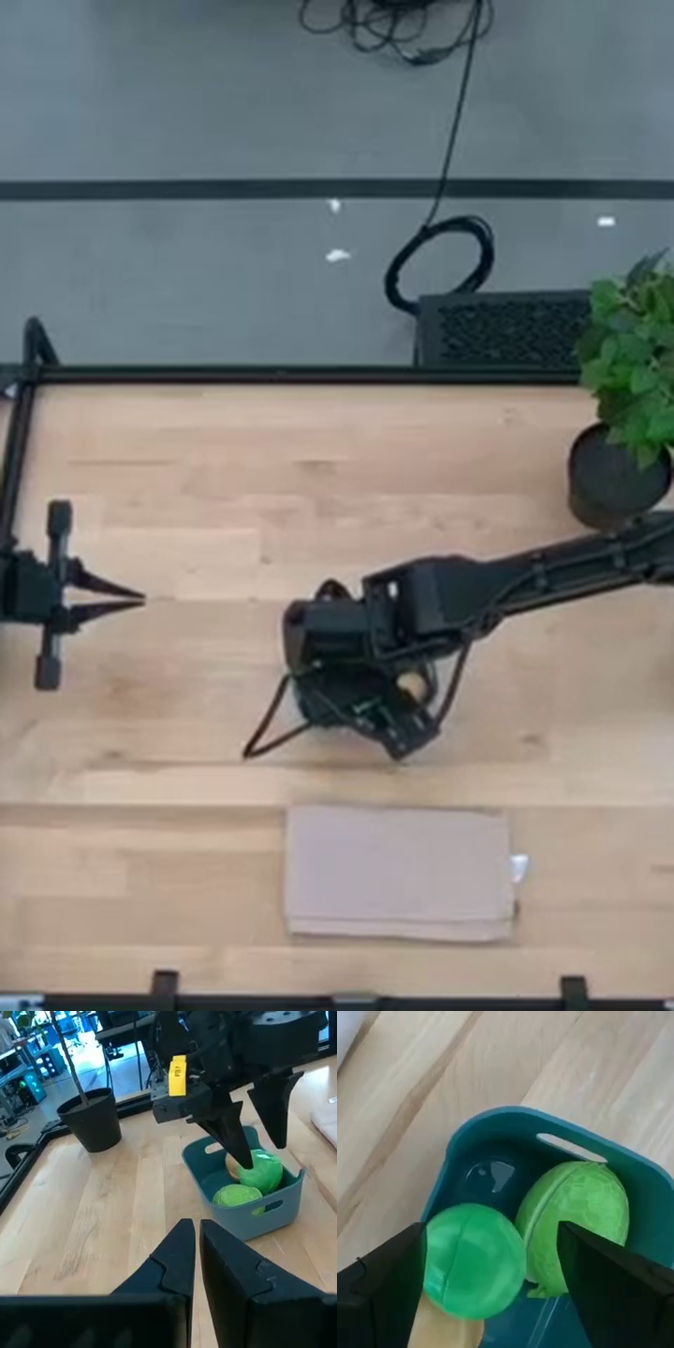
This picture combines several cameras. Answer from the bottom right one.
Q: For a straight-on approach to the bright green ball seen at (472, 1261), what lateral and vertical repositioning does the gripper need first?
A: Left by 0.7 cm, then down by 1.1 cm
Q: Is the shallow teal plastic tupperware seen at (649, 1190) still farther away than 3.7 cm along the line the tool tip is pointing? Write 1 for yes and 0 for no.
A: 0
Q: In the wrist camera's image, what's the vertical gap between the shallow teal plastic tupperware seen at (649, 1190) and the gripper's pointing direction?
A: Up by 0.7 cm
Q: What's the range from the camera to the bright green ball seen at (472, 1261)?
A: About 11.2 cm
Q: Estimate how far the shallow teal plastic tupperware seen at (649, 1190) sits to the left or right of the gripper tips.
A: Right by 6.9 cm
